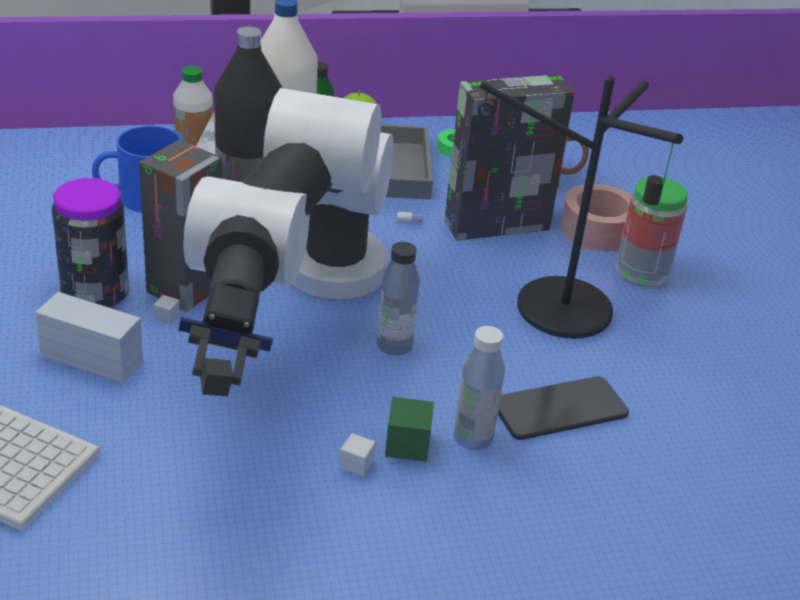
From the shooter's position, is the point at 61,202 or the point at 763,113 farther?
the point at 763,113

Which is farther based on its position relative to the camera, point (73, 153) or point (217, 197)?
point (73, 153)

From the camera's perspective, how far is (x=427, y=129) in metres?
1.914

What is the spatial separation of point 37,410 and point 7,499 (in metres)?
0.156

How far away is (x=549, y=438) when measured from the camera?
139.8 cm

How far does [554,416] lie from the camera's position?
55.82 inches

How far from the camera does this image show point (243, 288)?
3.997 ft

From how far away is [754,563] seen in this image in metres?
1.267

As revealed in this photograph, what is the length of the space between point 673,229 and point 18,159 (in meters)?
0.964

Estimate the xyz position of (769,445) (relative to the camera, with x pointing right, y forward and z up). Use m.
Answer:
(0.435, 1.419, -0.171)

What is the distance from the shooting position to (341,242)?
1560mm

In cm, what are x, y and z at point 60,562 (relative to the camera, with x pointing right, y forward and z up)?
(-33.7, 119.6, -26.0)

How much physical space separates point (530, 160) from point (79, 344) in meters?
0.663

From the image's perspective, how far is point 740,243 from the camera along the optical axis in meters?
1.773

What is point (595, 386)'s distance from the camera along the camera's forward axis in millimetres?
1468

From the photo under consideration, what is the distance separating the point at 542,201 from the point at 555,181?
0.035 m

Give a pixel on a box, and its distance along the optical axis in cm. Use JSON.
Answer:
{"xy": [167, 219], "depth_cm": 147.0}

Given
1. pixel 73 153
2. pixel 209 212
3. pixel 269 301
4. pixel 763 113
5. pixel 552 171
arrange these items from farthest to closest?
pixel 763 113
pixel 73 153
pixel 552 171
pixel 269 301
pixel 209 212

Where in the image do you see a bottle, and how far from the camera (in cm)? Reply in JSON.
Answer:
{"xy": [480, 391], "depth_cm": 132.1}
